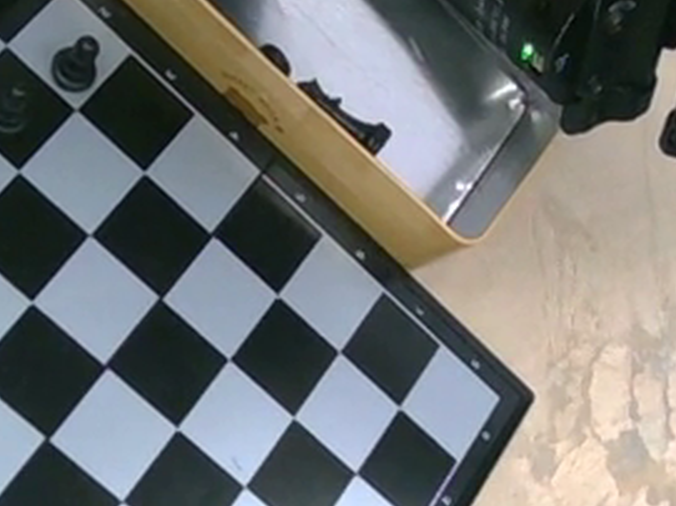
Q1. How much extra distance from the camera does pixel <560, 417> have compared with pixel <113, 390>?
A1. 4.3 inches

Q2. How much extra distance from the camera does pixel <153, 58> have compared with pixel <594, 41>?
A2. 4.2 inches

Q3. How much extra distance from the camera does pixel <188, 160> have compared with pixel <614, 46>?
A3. 3.9 inches

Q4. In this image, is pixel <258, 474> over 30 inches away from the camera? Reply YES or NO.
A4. NO

